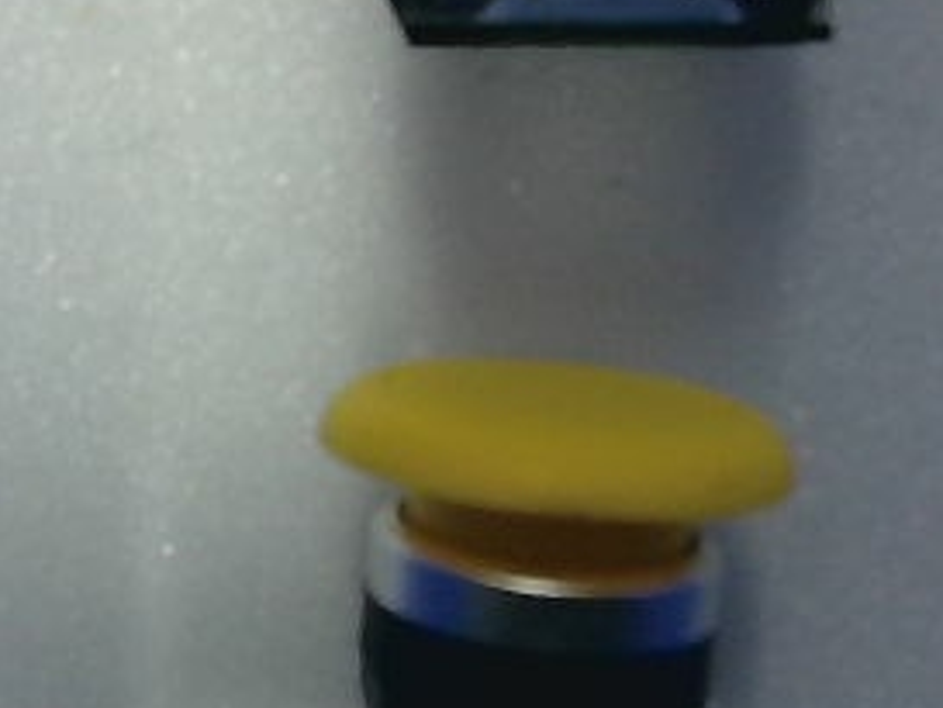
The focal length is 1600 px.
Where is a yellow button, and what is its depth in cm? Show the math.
Pixel: (561, 440)
Edges: (326, 420), (787, 459)
Span in pixels = √((787 − 326)² + (459 − 420)²) = 463 px
Real span ≈ 3.9 cm
Distance from the camera = focal length × real span ÷ span in pixels = 1600 × 3.9 ÷ 463 = 13.5 cm
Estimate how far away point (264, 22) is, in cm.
14.9
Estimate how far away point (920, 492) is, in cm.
15.1
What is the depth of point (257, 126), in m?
0.150
